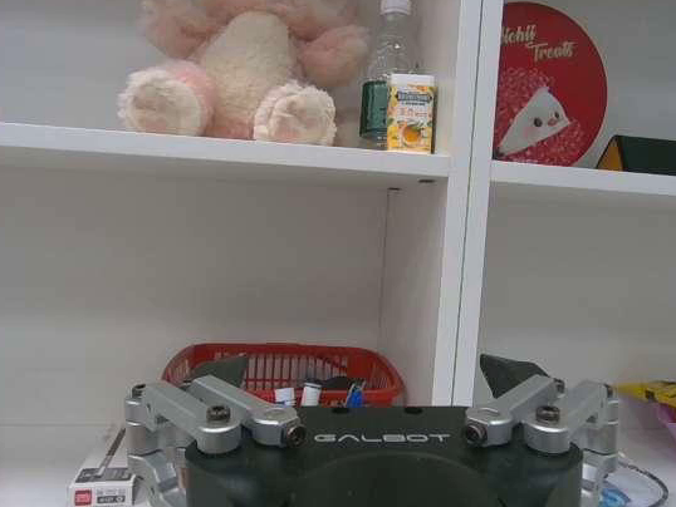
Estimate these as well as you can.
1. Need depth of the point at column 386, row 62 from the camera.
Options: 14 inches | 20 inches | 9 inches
20 inches
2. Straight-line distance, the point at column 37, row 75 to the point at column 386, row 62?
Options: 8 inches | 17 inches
17 inches
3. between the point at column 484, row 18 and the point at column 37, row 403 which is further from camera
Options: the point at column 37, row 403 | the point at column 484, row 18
the point at column 37, row 403
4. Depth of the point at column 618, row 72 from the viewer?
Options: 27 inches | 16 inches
27 inches
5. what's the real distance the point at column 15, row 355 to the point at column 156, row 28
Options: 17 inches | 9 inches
17 inches
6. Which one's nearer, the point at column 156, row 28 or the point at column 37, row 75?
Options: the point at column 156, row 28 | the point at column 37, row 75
the point at column 156, row 28
